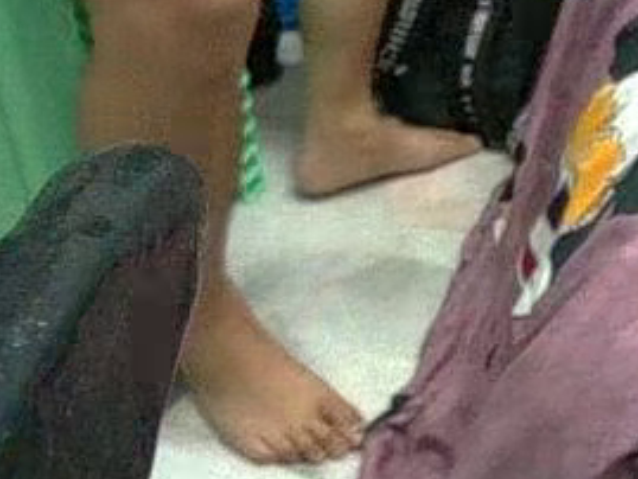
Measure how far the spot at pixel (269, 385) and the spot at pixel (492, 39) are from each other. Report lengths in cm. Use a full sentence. A string stretched from the spot at pixel (269, 385) to the spot at pixel (492, 39) would measure 56.0cm.
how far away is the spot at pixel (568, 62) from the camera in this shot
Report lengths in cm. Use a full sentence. From where the picture was taken, the spot at pixel (568, 62) is about 87.4cm away.
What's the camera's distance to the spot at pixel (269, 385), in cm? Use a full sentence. In this image, the depth of the spot at pixel (269, 385) is roughly 91.4cm.
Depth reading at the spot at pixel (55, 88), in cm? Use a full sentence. Measured from the camera, the spot at pixel (55, 88) is 86.8cm away.
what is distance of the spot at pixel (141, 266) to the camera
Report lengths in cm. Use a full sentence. In camera coordinates, the spot at pixel (141, 266) has a depth of 8.5cm.
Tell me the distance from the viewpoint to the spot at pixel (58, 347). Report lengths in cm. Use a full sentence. Along the camera's viewing axis, the spot at pixel (58, 347) is 6.9cm out.
